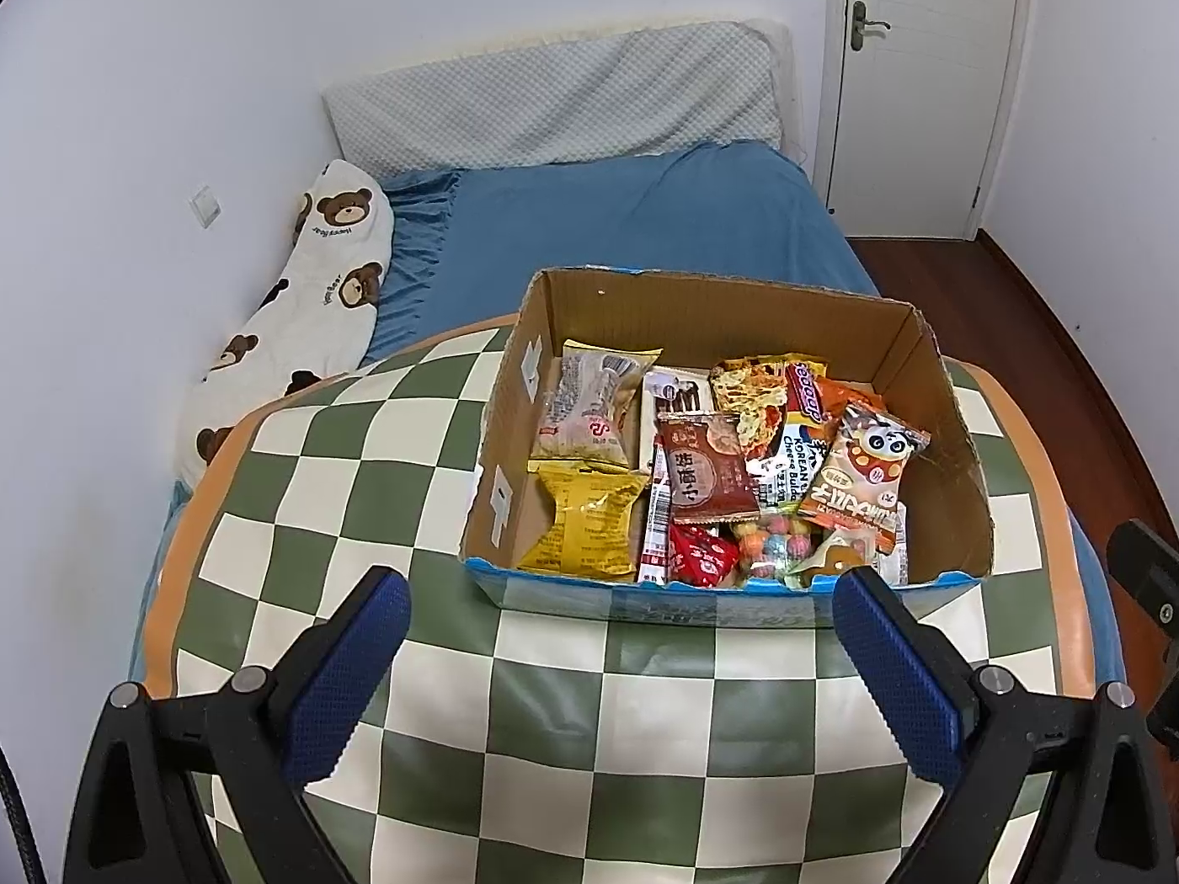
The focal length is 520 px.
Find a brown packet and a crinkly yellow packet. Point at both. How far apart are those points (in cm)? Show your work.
Brown packet: at (704, 470), depth ≈ 40.8 cm
Crinkly yellow packet: at (585, 526), depth ≈ 38.6 cm
Offset in the image plane ≈ 10.2 cm
Depth offset = 40.8 − 38.6 = 2.2 cm
Distance = √(offset in the image plane² + depth offset²) = √(10.2² + 2.2²) = 10.4 cm
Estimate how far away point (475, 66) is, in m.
1.65
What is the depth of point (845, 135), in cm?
217.2
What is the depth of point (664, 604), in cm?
32.2
